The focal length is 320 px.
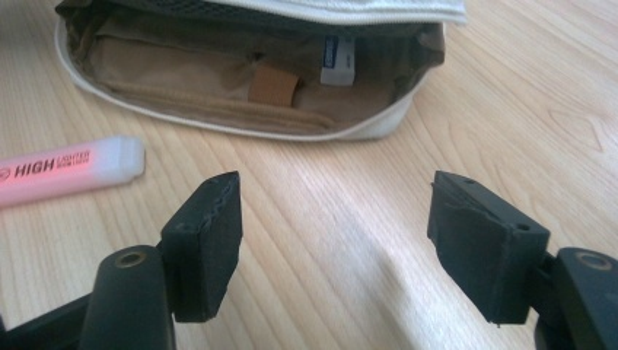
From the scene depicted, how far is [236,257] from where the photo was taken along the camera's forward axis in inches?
3.51

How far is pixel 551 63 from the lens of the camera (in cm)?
18.9

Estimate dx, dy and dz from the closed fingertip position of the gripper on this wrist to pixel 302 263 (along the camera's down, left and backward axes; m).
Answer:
(0.033, 0.012, -0.028)

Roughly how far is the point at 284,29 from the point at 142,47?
9.1 cm

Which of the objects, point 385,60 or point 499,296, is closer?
point 499,296

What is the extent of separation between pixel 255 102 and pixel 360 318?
11.8 centimetres

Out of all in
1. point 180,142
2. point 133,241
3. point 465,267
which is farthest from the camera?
point 180,142

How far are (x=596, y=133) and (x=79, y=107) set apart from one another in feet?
0.95

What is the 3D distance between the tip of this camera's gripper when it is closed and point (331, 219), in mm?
40

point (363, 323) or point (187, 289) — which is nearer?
point (187, 289)

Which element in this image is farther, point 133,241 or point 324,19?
point 133,241

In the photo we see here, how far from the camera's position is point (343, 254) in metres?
0.14

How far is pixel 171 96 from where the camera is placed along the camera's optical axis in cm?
18.1

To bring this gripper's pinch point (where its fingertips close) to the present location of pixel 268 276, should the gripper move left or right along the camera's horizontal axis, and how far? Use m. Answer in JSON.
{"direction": "left", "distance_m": 0.026}

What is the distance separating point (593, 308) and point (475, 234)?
2.7 centimetres

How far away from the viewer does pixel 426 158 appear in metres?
0.16

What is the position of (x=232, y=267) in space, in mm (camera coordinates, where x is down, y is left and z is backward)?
(25, 21, -85)

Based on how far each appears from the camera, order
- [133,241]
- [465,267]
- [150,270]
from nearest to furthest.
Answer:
[150,270] < [465,267] < [133,241]

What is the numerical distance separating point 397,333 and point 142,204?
0.432ft

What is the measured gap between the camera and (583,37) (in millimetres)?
198

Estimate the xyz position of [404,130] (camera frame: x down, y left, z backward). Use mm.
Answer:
(-24, -52, -170)

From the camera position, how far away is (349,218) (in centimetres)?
14.9

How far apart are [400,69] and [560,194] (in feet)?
0.33

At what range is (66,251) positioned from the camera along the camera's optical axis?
148mm

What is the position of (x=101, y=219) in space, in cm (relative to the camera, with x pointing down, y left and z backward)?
(2.2, 10.2, -15.5)

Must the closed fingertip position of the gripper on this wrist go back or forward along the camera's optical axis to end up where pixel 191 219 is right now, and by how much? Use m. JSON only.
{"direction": "back", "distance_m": 0.042}

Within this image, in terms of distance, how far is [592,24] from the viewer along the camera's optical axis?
203 mm
